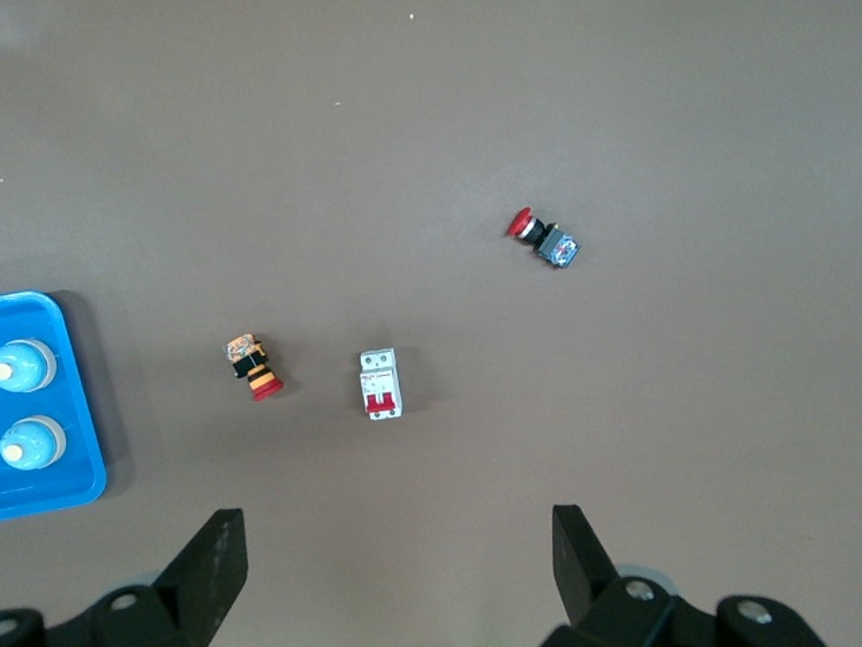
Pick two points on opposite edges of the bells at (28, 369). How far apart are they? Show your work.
Physical span ≈ 6.0 cm
Endpoints: (28, 340), (28, 391)
Apparent span = 391 - 340 = 51 px
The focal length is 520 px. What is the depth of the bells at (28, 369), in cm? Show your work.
Depth = focal length · physical span / apparent span = 520 · 6.0 / 51 = 61.2 cm
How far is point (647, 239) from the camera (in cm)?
61.4
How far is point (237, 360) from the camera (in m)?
0.602
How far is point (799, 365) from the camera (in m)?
0.633
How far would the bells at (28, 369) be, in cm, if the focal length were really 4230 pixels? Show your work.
Depth = focal length · physical span / apparent span = 4230 · 6.0 / 51 = 497.6 cm
